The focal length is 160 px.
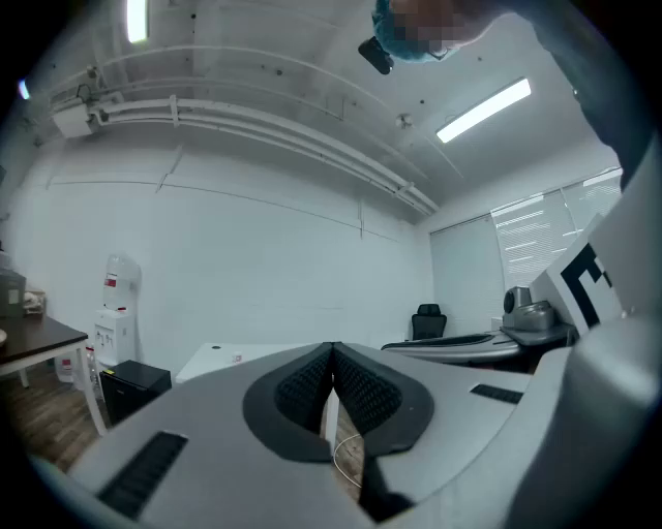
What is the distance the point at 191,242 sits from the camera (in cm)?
113.1

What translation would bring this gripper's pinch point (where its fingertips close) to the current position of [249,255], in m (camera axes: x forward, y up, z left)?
(1.266, 0.145, 0.782)

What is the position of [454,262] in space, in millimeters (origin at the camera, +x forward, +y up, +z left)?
(2079, 38, -1918)

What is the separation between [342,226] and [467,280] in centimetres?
198.1

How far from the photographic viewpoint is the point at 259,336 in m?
1.289

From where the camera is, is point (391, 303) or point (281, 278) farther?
point (391, 303)

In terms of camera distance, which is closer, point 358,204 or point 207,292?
point 207,292

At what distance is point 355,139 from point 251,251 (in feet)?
7.358

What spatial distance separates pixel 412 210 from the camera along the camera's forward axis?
112.86 inches

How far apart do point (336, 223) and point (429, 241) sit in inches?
69.79

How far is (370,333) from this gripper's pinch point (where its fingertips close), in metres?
2.021

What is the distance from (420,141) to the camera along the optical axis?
6.503ft

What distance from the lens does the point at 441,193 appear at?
2.360m

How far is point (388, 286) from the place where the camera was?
216.9 cm

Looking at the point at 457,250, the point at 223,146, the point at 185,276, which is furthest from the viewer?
the point at 457,250

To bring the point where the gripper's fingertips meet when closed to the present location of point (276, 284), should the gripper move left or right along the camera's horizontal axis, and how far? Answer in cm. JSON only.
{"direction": "left", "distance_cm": 54.0}

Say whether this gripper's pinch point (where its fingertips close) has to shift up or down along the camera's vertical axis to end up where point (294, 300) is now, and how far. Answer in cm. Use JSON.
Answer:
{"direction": "down", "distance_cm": 29.5}

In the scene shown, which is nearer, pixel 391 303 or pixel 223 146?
pixel 223 146

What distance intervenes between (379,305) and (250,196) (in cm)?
203.7

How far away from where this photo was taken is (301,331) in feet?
4.877

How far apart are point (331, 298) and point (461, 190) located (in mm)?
2728

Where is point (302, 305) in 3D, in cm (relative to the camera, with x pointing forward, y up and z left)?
(154.2, -40.7, 29.6)

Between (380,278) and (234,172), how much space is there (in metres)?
2.242

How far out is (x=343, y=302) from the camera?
177.9 cm

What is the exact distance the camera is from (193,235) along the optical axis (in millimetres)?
1147

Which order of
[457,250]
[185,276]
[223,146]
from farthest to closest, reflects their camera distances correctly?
1. [457,250]
2. [223,146]
3. [185,276]

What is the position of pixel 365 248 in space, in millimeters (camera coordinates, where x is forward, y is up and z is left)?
(2075, 229, -458)
